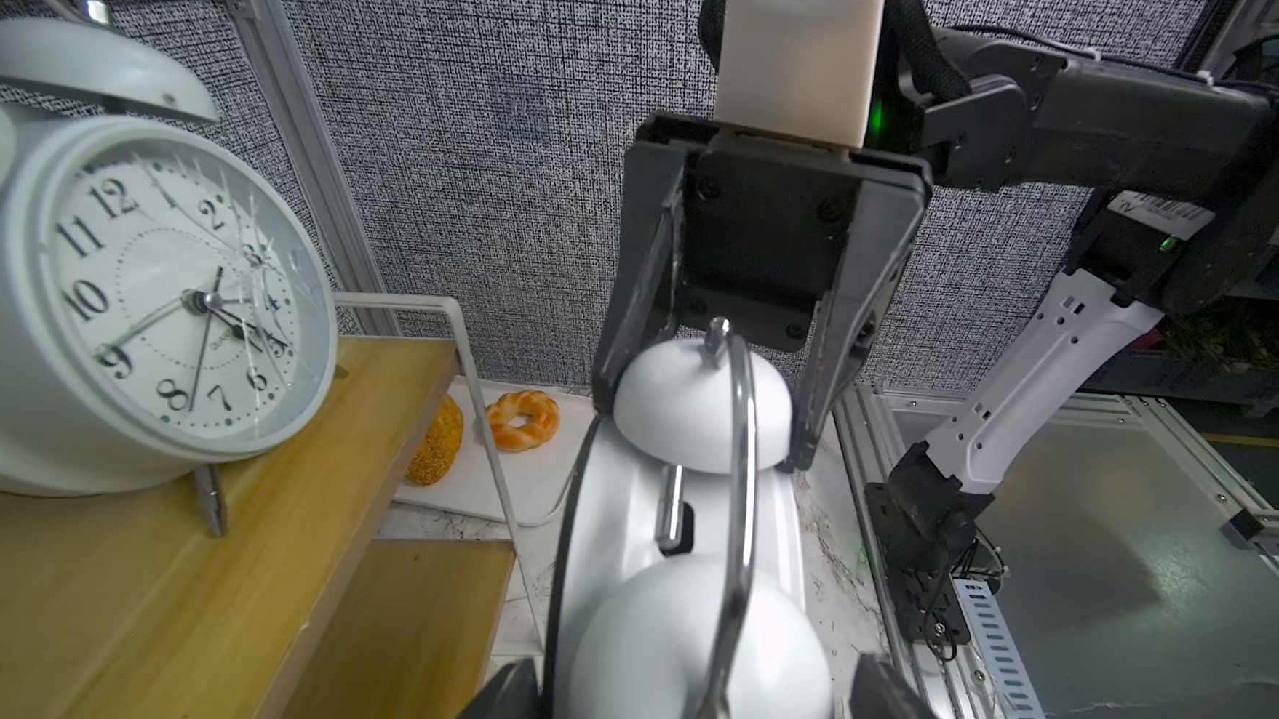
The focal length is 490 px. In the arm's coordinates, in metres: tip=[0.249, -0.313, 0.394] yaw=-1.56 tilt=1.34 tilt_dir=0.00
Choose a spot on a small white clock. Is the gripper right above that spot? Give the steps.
Small white clock: pixel (156, 322)
Where the gripper would land: below the image
Gap right in the image ≈ -0.168 m
Gap up in the image ≈ 0.092 m
Image right, in the arm's axes = (cos(yaw), sin(yaw)) = (cos(-1.56), sin(-1.56)) = (0.011, -1.000)
Image up, in the arm's axes = (-sin(yaw), cos(yaw)) = (1.000, 0.011)
Move = gap right × image right + gap up × image up = -0.168 × (0.011, -1.000) + 0.092 × (1.000, 0.011) = (0.090, 0.169) m
New position = tip + move = (0.249, -0.313) + (0.090, 0.169) = (0.339, -0.144) m
Length of the move = √(0.090² + 0.169²) = 0.191 m
Lined up (within 0.02 m)? 0.191 ≥ 0.02, so no
